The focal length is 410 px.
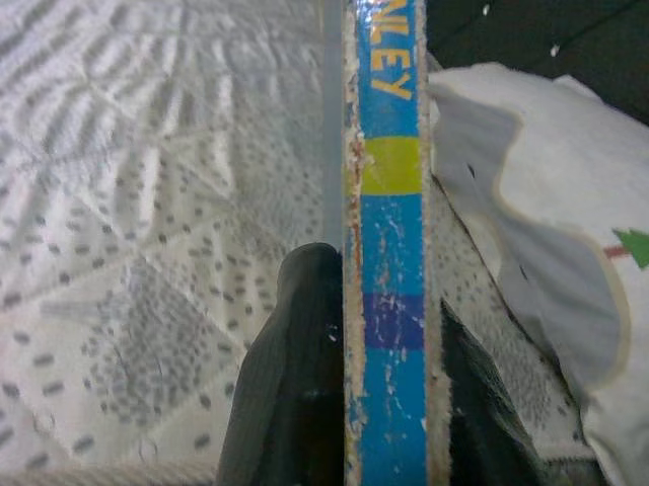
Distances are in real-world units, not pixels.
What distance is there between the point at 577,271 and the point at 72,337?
391 millimetres

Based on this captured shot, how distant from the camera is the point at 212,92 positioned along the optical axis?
19.14 inches

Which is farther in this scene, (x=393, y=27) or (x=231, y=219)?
(x=231, y=219)

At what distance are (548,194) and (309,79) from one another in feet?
1.310

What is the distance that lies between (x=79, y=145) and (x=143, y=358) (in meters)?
0.200

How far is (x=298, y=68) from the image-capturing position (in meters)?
0.665

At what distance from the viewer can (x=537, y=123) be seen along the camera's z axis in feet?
1.556

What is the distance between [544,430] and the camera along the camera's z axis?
332 mm

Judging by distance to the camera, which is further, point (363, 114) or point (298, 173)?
point (298, 173)

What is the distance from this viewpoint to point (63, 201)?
0.941 feet

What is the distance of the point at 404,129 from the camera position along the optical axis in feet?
0.199

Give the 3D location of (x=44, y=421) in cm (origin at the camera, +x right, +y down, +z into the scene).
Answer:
(-13.4, 8.6, 19.5)

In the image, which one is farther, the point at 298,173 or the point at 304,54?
the point at 304,54

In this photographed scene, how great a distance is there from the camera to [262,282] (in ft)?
1.014

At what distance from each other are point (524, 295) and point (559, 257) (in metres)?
0.049

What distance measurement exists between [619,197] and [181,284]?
394 mm

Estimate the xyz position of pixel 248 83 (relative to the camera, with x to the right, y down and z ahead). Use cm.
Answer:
(-10.4, -20.9, 54.7)

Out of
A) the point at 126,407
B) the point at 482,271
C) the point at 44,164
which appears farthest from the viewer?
the point at 482,271

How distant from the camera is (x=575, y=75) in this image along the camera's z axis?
29.15 inches

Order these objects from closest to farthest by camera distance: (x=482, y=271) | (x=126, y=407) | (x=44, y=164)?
1. (x=126, y=407)
2. (x=44, y=164)
3. (x=482, y=271)

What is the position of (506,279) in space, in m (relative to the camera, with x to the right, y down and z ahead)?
(0.189, 0.042, 0.435)

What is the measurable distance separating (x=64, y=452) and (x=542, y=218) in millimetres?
415

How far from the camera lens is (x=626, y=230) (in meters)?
0.364
